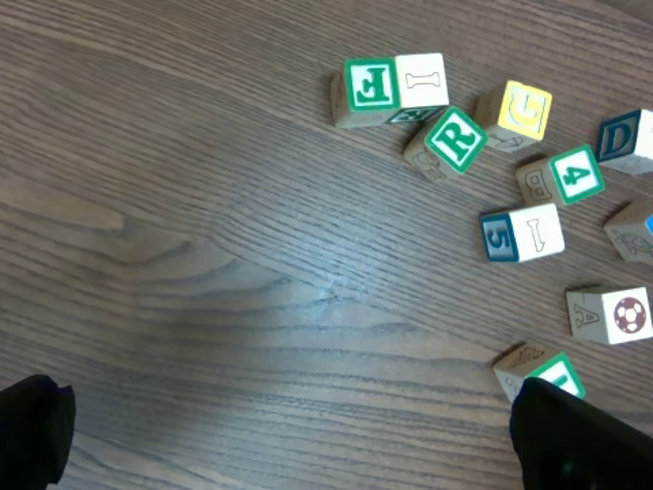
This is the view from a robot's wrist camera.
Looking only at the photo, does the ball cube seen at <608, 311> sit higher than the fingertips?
yes
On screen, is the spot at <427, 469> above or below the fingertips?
below
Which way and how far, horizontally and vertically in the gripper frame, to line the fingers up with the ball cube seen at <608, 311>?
196 millimeters to the right, 76 millimeters down
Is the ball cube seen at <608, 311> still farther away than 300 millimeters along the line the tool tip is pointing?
no
